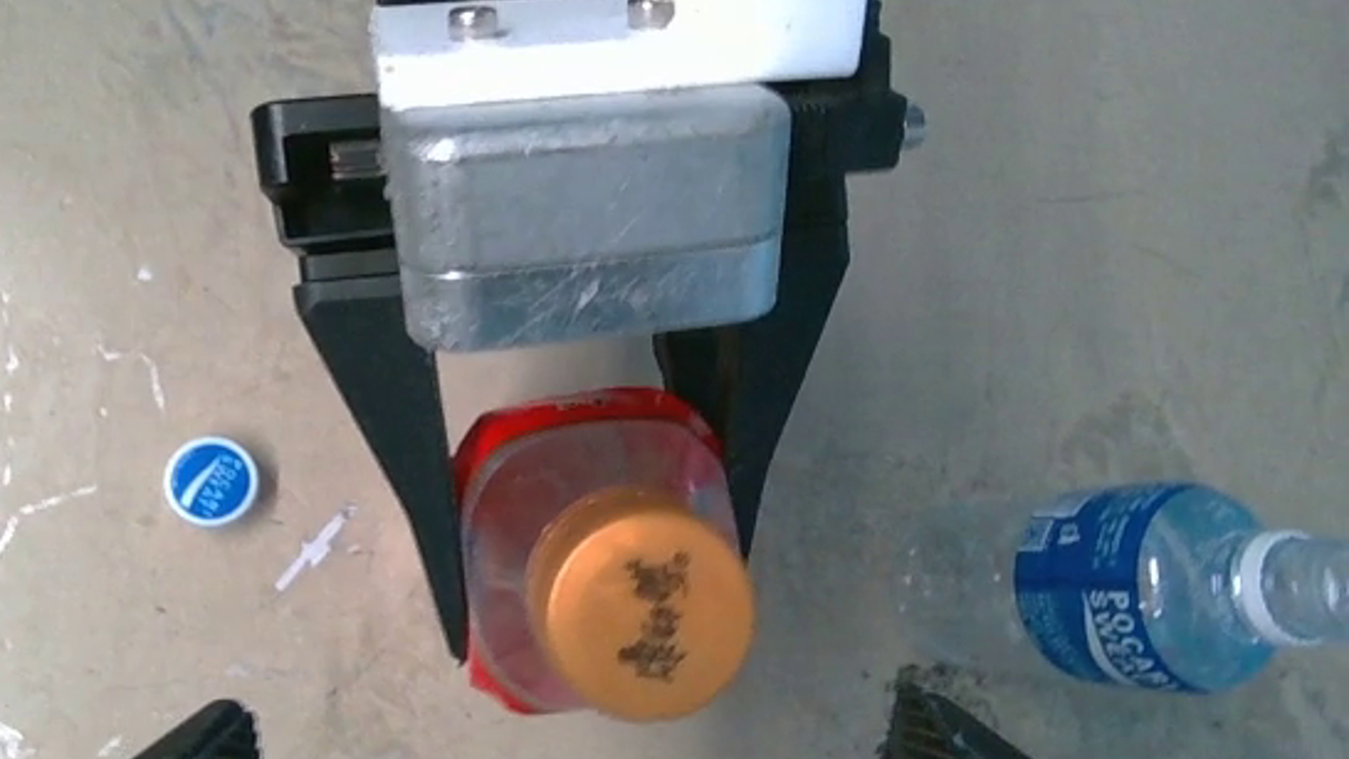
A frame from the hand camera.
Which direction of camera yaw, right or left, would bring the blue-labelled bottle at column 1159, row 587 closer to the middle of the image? right
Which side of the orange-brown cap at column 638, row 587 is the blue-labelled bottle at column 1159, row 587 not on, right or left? left
